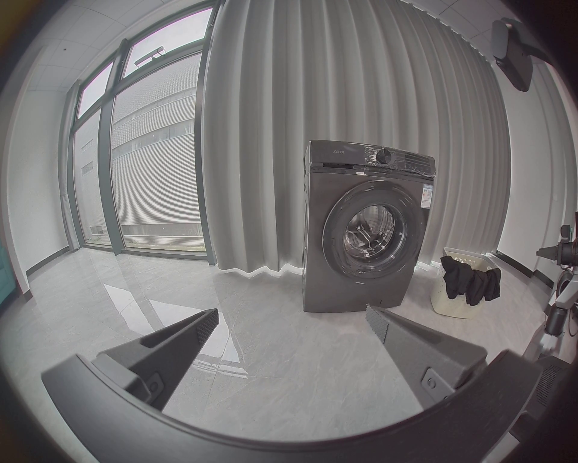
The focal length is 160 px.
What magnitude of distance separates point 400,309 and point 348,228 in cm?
61.8

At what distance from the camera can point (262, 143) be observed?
2.981ft

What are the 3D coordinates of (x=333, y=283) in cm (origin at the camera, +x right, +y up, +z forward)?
(21.3, -24.9, 71.3)

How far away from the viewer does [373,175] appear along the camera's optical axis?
0.55 m

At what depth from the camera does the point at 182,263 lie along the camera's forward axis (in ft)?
4.24

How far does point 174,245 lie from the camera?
1.48 m

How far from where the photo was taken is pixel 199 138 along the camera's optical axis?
927 millimetres

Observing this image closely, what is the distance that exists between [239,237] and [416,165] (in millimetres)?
1101

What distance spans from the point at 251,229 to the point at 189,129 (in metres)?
1.05

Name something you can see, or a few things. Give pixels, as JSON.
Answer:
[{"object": "dark grey front-loading washing machine", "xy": [364, 231]}, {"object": "cream laundry basket", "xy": [460, 258]}]

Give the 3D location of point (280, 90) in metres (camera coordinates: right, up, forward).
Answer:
(-0.056, 0.883, 0.775)

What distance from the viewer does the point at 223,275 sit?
114.7cm

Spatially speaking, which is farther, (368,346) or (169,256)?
(169,256)

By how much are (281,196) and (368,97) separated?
0.93 m

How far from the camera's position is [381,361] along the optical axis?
48.7cm

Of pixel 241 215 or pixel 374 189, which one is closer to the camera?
pixel 374 189

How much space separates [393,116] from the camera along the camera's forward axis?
775 mm

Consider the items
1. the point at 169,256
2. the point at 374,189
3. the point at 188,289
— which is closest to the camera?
the point at 374,189
